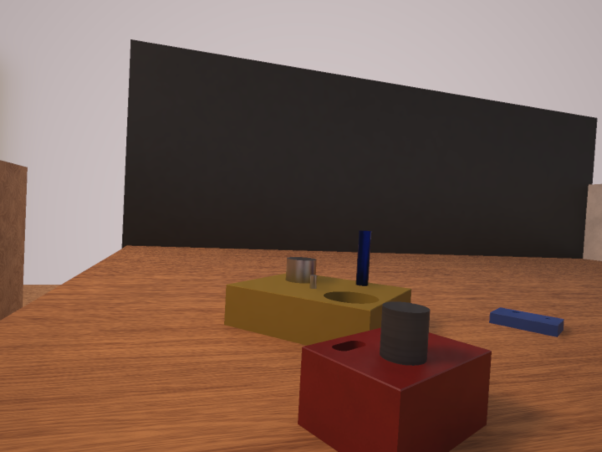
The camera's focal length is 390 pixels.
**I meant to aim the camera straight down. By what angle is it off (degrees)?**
~88°

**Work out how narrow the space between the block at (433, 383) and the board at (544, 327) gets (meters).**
~0.219 m

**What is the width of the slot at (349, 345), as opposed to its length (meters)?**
~0.010 m

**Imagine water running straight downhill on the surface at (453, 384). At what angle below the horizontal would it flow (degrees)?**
~90°

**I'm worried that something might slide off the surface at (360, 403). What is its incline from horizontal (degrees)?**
~90°

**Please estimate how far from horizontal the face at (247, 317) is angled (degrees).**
~90°

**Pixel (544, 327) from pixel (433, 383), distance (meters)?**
~0.284 m

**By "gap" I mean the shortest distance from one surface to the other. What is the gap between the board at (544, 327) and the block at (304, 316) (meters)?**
~0.098 m

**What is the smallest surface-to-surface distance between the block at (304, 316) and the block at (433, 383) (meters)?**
~0.039 m

